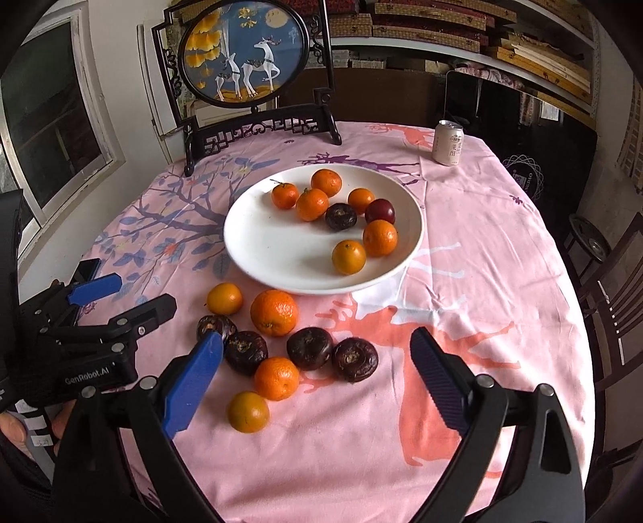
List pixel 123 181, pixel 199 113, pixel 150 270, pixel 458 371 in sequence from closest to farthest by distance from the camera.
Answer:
pixel 458 371, pixel 150 270, pixel 123 181, pixel 199 113

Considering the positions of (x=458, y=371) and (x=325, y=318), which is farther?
(x=325, y=318)

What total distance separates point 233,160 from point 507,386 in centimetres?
63.4

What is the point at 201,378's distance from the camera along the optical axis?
0.287 ft

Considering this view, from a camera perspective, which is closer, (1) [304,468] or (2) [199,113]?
(1) [304,468]

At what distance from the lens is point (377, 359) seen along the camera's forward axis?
0.643 ft

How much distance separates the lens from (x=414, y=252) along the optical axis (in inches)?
9.87

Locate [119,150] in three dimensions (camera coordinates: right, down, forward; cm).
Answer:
(-111.7, -62.9, 94.2)

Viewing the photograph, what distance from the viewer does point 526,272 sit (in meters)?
0.244

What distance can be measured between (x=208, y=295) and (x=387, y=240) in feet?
0.661

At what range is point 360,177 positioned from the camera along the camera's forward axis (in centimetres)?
37.7

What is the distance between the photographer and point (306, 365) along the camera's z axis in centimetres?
19.7

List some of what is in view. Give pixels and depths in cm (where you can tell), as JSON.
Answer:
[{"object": "pale drink can", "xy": [448, 143], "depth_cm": 41.2}, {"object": "window", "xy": [56, 120]}]

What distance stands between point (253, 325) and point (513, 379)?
272mm

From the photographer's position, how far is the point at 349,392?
19.3 cm

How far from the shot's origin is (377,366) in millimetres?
197

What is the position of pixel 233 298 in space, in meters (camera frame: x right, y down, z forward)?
(-0.087, 0.037, 0.243)

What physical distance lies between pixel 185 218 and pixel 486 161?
0.662 m
